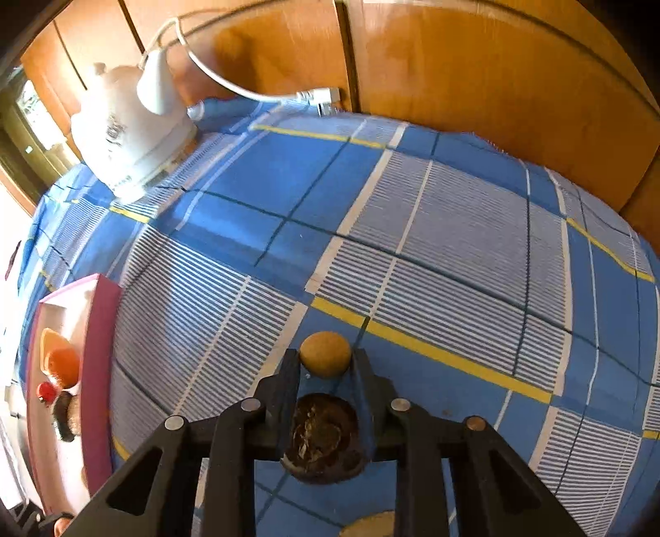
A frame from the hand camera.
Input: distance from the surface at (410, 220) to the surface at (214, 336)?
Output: roughly 5.9 inches
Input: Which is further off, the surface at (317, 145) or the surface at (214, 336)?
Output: The surface at (317, 145) lies farther out.
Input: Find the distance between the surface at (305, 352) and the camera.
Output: It's 4.5 inches away.
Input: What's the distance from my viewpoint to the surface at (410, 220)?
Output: Roughly 6.4 inches from the viewpoint.
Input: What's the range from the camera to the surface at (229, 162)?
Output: The depth is 8.5 inches.
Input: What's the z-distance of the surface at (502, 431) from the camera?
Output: Maybe 3.9 inches.
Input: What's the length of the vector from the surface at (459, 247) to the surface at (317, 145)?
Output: About 6.2 inches, straight-line.
